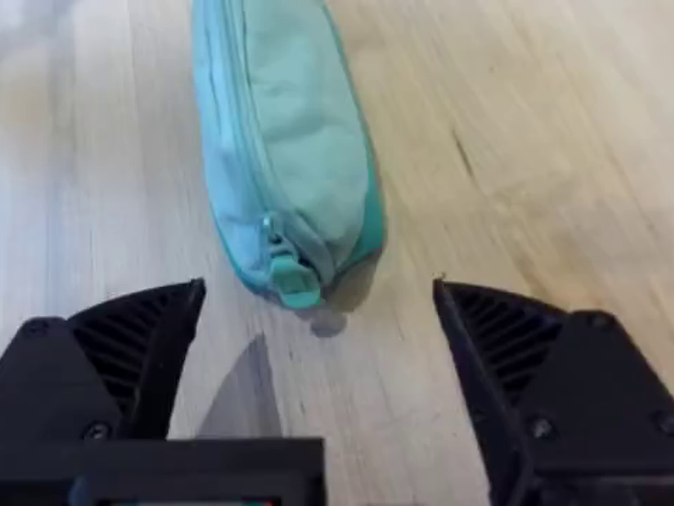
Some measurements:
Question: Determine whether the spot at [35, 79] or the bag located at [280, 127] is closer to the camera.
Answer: The bag located at [280, 127]

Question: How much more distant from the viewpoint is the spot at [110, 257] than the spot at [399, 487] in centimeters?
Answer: 7.4 centimetres

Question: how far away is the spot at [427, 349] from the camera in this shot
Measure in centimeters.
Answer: 24.1 centimetres

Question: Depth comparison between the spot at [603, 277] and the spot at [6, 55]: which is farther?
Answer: The spot at [6, 55]

